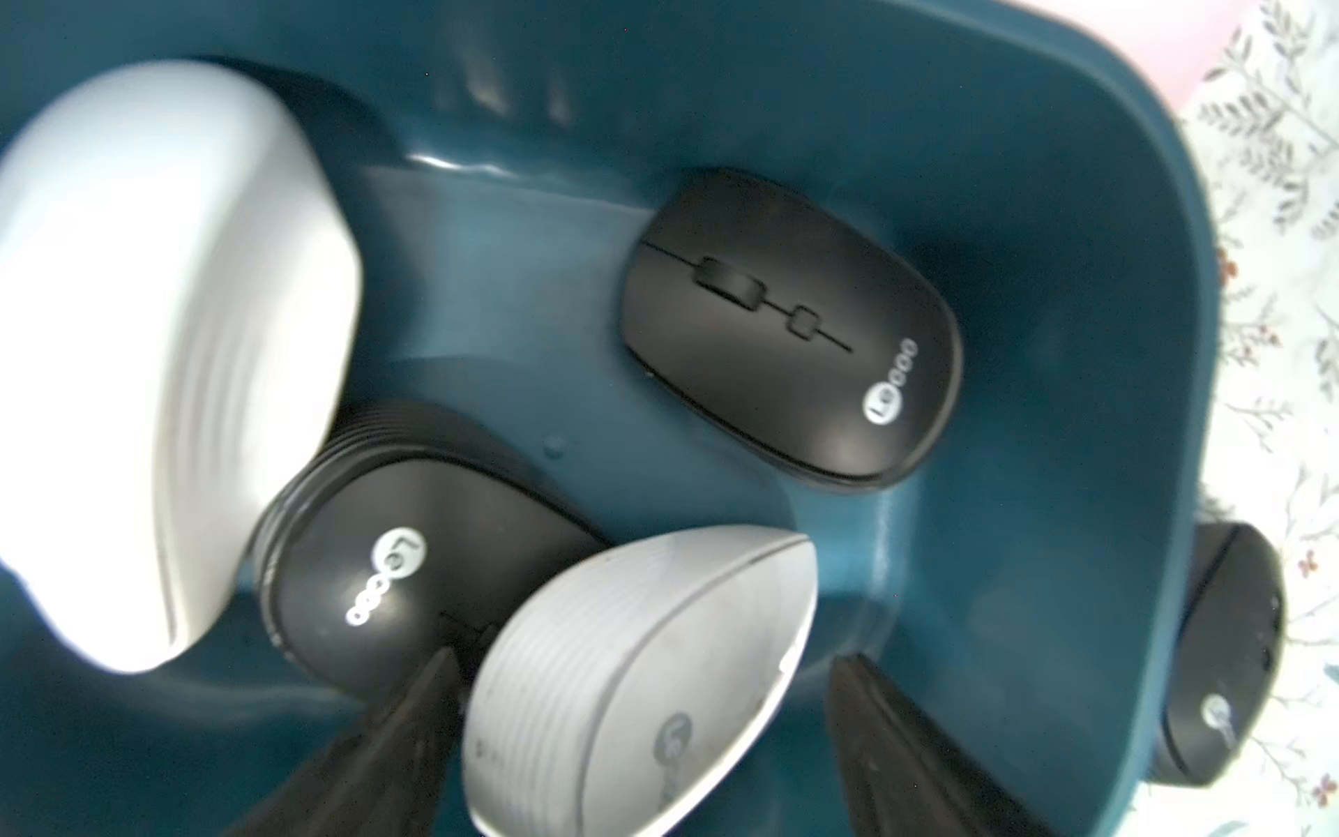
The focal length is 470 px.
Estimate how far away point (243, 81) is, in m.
0.080
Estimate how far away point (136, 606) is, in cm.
8.1
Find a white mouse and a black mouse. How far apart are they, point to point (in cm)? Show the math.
White mouse: pixel (639, 669), depth ≈ 7.9 cm
Black mouse: pixel (788, 326), depth ≈ 10.9 cm
Offset across the image ≈ 6.8 cm
Depth offset = 10.9 - 7.9 = 3.0 cm
Total distance = sqrt(offset across the image^2 + depth offset^2) = sqrt(6.8^2 + 3.0^2) = 7.4 cm
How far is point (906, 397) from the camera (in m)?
0.112
